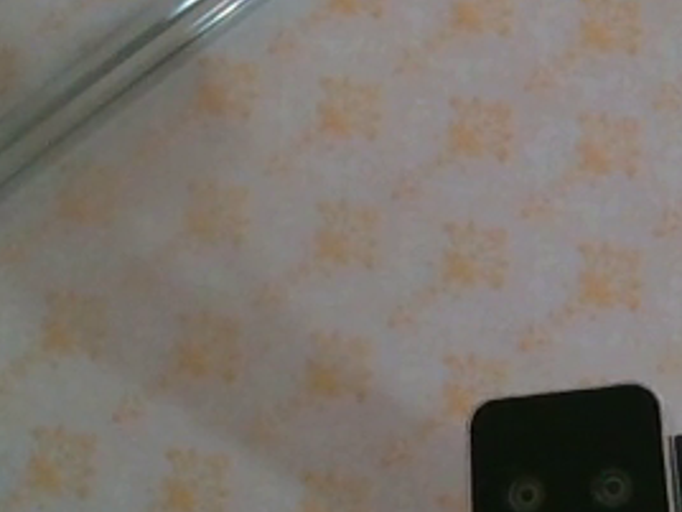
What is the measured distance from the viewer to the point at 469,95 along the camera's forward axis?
2.364 feet

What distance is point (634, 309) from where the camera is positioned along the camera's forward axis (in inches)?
26.23

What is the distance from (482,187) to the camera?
27.73 inches

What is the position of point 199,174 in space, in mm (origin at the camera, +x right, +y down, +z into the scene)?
(-98, -58, 743)

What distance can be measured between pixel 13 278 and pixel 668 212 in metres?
0.46

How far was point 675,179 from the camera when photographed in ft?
2.23

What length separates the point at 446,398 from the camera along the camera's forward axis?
67.7 cm

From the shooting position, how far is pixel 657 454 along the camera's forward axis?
0.642 ft

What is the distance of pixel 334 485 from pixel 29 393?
0.730 feet

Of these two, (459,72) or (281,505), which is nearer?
(281,505)

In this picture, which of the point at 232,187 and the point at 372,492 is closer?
the point at 372,492

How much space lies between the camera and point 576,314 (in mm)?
673

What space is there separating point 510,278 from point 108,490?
30.7 centimetres

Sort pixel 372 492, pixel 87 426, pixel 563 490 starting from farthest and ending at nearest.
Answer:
1. pixel 87 426
2. pixel 372 492
3. pixel 563 490

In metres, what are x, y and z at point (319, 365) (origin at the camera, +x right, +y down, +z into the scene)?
(-0.013, 0.075, 0.698)

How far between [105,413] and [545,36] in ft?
1.34

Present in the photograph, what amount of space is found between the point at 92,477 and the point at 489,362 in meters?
0.28

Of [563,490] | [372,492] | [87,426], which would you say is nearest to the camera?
[563,490]

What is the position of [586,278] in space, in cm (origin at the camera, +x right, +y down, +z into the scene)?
(17.0, 1.6, 67.7)

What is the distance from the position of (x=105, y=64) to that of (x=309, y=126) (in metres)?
0.15

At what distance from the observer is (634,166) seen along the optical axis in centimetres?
68.8

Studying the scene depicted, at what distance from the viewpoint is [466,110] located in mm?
719

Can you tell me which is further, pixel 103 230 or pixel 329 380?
pixel 103 230
